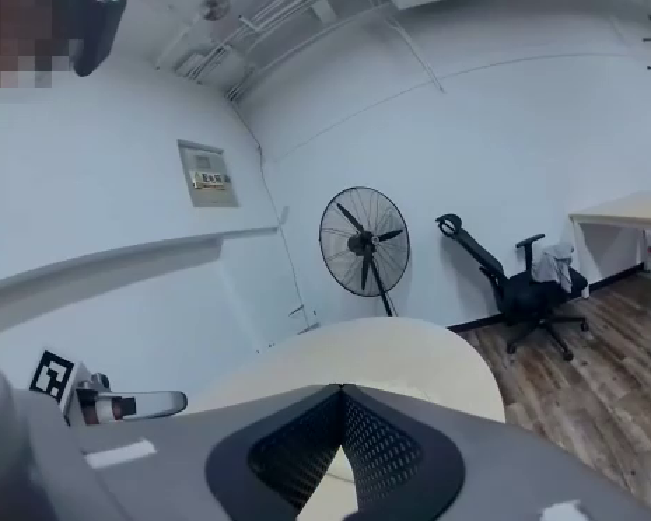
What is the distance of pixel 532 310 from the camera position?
92.3 cm

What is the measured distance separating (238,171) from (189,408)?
178.5 cm

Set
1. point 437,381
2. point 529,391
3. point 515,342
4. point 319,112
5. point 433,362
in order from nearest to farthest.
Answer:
point 437,381 → point 433,362 → point 529,391 → point 515,342 → point 319,112

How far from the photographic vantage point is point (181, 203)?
120.5cm

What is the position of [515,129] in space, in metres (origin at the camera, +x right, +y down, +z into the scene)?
(1.456, -1.086, 1.155)

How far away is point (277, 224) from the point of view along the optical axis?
202.1cm

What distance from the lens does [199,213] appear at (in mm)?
1309

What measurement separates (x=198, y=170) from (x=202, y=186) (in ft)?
0.478

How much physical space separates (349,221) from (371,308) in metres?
0.886

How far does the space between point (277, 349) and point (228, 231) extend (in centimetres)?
97.6

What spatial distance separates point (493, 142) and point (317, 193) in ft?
5.070

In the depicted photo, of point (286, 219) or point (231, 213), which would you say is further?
point (286, 219)

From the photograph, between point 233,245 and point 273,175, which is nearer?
point 233,245

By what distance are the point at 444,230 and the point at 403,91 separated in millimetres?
1229

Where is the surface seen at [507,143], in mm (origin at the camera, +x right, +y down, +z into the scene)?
(1386, -961, 1210)

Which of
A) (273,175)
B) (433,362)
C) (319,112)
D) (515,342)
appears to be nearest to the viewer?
(433,362)

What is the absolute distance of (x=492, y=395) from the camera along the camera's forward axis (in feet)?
0.806

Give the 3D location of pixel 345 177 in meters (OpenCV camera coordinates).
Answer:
(0.162, -0.726, 1.782)

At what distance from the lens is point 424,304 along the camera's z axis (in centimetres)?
168.2

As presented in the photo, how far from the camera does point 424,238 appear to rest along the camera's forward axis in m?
1.606

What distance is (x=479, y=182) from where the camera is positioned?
136.2 centimetres

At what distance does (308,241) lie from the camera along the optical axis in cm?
199.9

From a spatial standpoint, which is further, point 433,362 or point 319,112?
point 319,112
